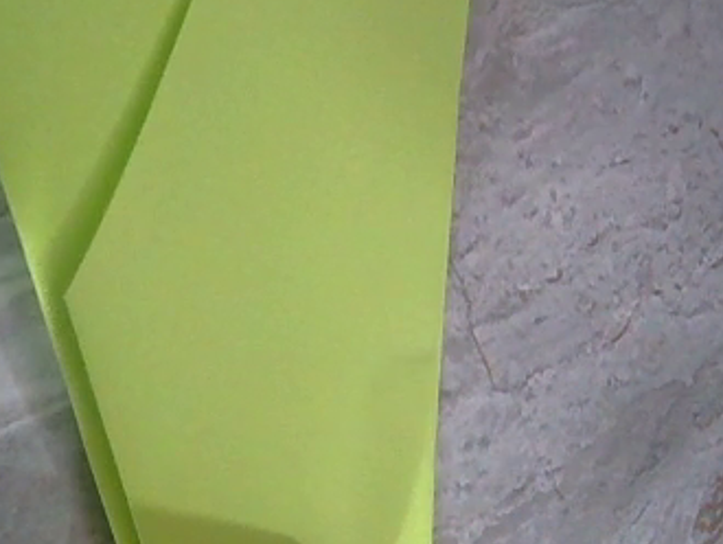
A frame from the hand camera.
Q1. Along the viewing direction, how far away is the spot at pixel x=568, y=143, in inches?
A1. About 4.8 inches.

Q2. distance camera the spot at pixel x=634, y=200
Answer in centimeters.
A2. About 13.6 centimeters.

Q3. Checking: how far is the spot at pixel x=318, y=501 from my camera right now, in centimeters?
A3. About 8.8 centimeters.

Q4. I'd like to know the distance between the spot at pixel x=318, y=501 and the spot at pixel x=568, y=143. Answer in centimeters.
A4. About 6.3 centimeters.

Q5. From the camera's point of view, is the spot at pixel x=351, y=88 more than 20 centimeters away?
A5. No.

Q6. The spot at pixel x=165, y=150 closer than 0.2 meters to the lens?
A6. Yes.

